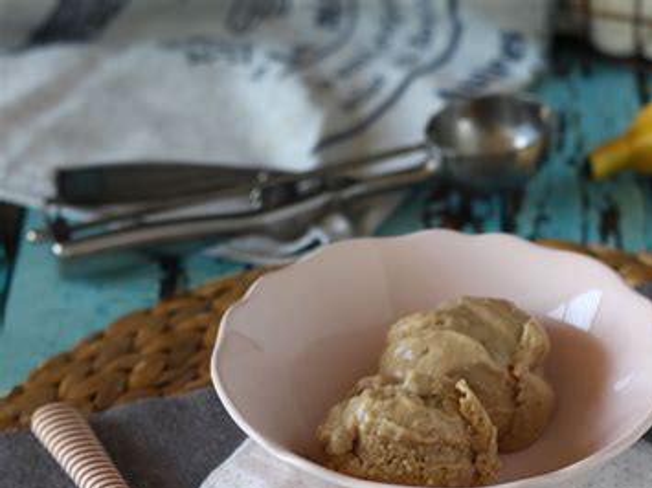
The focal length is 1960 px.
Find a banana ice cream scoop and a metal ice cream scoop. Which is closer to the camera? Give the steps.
Banana ice cream scoop: at (412, 433), depth: about 59.1 cm
Metal ice cream scoop: at (326, 189), depth: about 83.2 cm
Comparison: 59.1 < 83.2
Answer: banana ice cream scoop
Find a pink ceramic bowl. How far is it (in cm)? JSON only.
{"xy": [403, 279], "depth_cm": 68.0}
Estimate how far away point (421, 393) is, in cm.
60.7
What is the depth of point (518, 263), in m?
0.679
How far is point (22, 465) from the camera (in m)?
0.644
